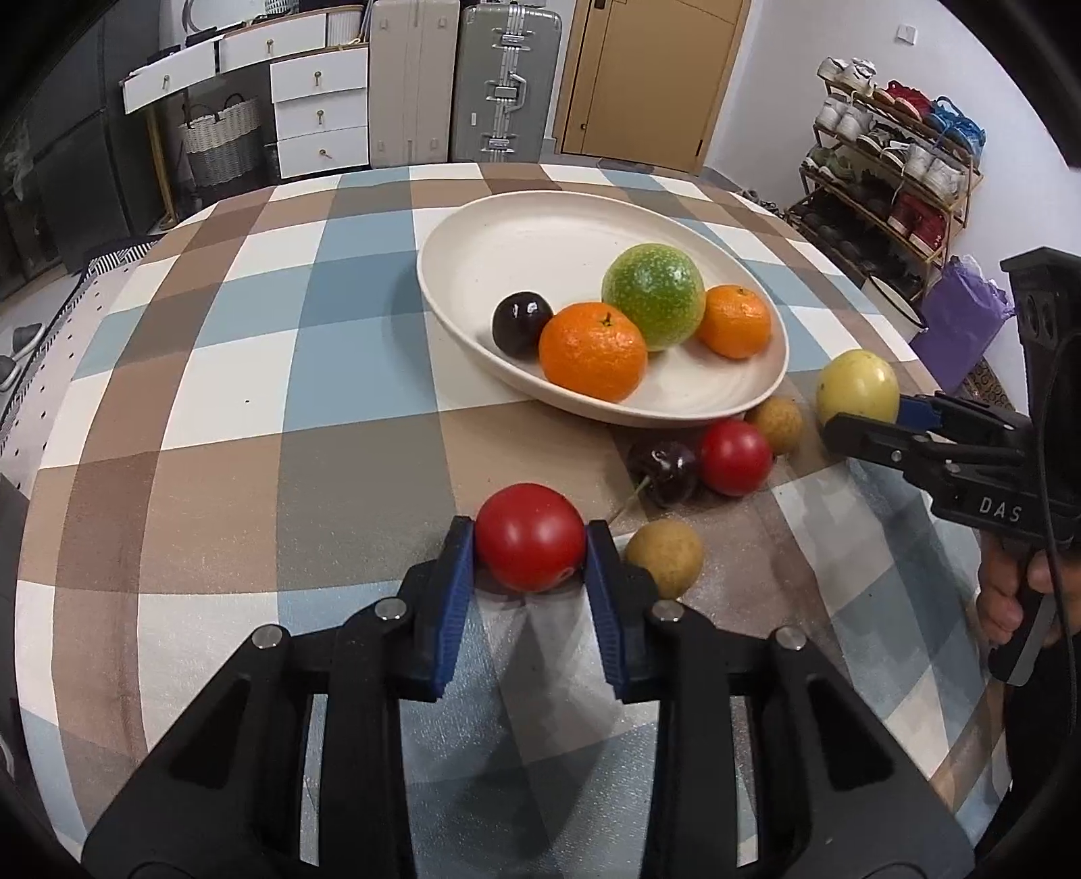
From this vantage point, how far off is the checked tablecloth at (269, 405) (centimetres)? 15.6 centimetres
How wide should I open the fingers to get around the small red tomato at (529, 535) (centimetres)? 3.1 centimetres
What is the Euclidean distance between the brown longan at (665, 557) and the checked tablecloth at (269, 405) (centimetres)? 16.5 centimetres
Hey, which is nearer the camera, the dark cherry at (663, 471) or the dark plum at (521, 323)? the dark cherry
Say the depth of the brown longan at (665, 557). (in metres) 0.114 metres
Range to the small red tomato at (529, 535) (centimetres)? 10.9 centimetres
